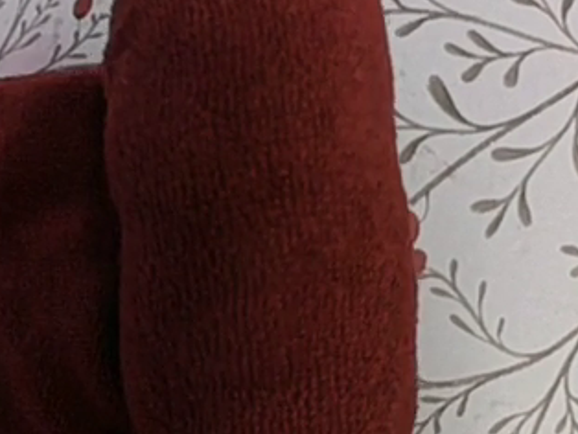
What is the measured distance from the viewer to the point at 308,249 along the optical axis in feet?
0.258

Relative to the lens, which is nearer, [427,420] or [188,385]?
[188,385]

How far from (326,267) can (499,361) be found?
0.200 feet

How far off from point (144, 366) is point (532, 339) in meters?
0.079

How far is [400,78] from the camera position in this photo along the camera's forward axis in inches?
5.23

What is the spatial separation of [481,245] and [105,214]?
0.253ft

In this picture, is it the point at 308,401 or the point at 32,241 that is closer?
the point at 308,401

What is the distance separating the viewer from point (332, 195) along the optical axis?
0.262 ft

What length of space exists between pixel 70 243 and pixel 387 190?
0.234ft

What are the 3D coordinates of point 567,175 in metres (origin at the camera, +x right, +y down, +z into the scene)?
(0.060, -0.009, 0.125)

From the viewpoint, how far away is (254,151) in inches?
3.13

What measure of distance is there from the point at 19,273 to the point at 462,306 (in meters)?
0.092

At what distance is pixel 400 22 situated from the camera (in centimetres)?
13.5

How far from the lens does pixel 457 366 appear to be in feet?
0.398

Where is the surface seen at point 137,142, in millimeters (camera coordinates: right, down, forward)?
(-21, -10, 83)

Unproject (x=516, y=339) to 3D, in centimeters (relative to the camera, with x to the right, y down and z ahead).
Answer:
(4.6, 2.5, 12.1)

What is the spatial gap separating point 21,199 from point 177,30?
65 millimetres

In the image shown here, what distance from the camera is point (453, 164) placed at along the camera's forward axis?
0.421 ft

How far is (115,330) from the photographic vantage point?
119mm

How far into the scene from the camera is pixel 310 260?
0.079m

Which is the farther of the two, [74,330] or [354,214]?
[74,330]
